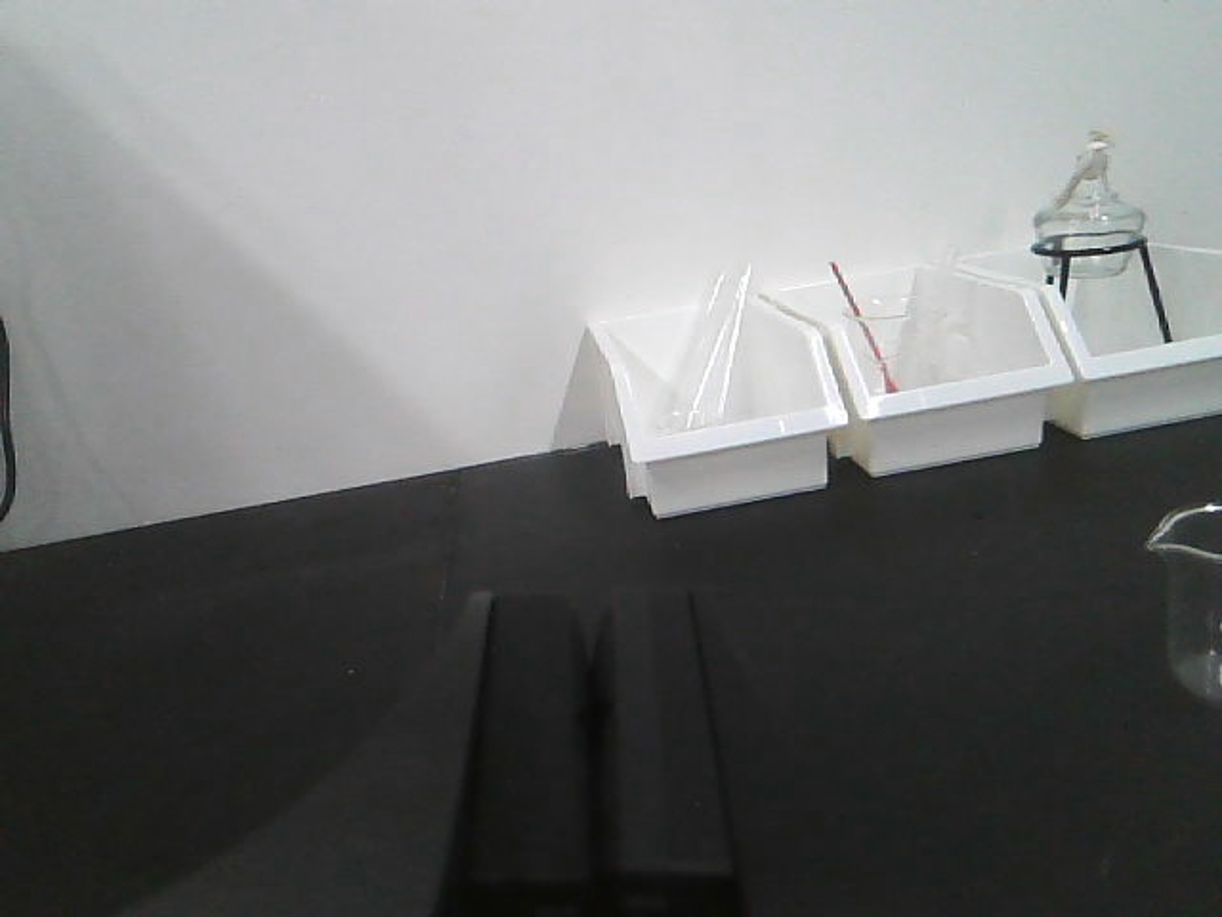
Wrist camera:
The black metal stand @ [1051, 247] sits 741 millimetres from the camera.
